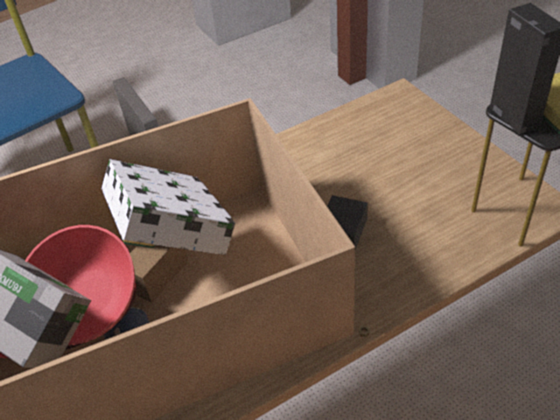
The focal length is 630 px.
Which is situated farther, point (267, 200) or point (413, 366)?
point (413, 366)

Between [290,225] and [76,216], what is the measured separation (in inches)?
15.39

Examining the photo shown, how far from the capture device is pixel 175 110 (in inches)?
109.59

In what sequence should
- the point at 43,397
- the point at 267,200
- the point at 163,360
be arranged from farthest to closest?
1. the point at 267,200
2. the point at 163,360
3. the point at 43,397

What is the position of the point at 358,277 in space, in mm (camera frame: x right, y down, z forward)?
(139, 120, 1122)

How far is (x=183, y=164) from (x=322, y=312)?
1.331 feet

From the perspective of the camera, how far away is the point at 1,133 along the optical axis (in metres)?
2.00

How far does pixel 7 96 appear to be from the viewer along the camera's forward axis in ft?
7.02

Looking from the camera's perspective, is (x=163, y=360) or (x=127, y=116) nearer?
(x=163, y=360)

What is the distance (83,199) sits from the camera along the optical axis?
113.7 centimetres

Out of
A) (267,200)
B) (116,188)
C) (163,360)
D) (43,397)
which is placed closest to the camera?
(43,397)

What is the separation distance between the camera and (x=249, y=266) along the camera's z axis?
115.6cm

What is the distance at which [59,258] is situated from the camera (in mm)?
970

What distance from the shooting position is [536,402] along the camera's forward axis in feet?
5.67

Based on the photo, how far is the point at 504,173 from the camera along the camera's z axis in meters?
1.28

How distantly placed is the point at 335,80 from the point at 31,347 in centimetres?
225.3

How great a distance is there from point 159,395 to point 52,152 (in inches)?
76.80

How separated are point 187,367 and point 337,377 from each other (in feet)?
3.27

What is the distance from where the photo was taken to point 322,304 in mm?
946

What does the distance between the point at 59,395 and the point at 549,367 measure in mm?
1444

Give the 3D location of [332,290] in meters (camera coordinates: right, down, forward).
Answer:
(0.077, 0.119, 0.934)

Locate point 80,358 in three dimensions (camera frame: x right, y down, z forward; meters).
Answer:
(-0.253, 0.188, 0.802)
